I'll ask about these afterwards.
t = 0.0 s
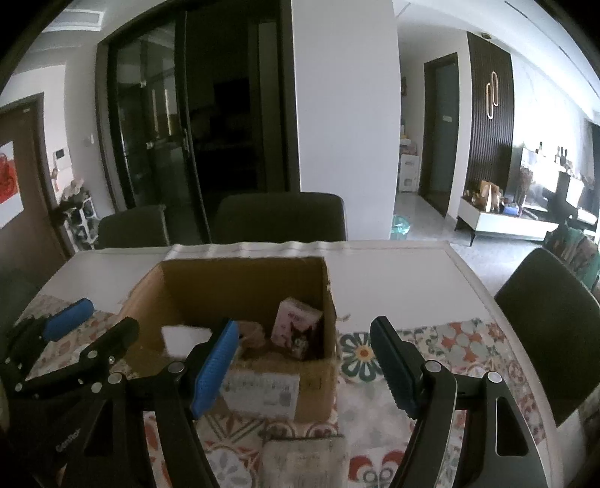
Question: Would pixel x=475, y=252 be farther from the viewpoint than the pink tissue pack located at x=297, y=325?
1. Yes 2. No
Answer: 1

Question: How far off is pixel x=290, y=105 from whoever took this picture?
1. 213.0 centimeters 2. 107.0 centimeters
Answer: 2

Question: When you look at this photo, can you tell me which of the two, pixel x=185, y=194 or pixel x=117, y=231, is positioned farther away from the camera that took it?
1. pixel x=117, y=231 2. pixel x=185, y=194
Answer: 2

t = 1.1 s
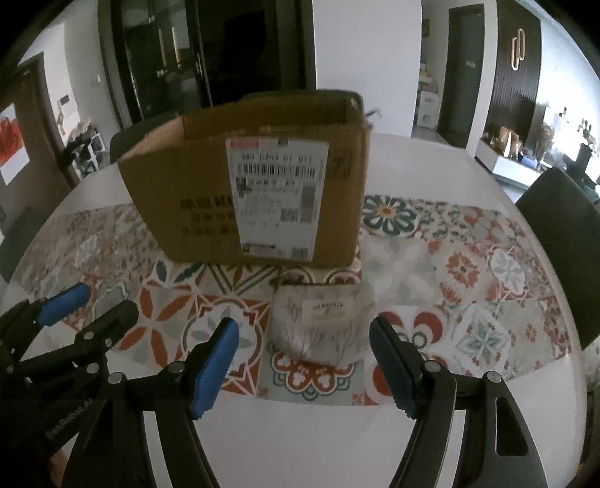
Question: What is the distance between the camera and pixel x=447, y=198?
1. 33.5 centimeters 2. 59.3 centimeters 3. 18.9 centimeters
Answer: 1

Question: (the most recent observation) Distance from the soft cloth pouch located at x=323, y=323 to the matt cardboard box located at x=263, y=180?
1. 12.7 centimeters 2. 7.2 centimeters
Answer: 1

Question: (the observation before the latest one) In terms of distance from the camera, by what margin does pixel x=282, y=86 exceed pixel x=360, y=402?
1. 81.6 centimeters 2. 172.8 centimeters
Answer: 1

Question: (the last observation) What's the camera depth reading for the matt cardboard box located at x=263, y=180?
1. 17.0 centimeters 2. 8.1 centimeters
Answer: 1

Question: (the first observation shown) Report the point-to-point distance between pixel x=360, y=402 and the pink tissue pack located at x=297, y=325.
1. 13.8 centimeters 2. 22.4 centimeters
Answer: 1

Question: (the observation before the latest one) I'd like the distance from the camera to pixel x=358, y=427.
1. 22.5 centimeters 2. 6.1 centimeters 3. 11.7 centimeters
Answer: 1

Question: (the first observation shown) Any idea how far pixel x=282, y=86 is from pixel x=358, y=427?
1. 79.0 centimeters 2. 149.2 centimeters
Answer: 2

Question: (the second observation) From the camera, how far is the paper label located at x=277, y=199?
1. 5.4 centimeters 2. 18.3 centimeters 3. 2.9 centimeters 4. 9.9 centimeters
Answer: 2

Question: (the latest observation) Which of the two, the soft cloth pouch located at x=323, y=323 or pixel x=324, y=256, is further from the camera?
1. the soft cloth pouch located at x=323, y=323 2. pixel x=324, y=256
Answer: 2

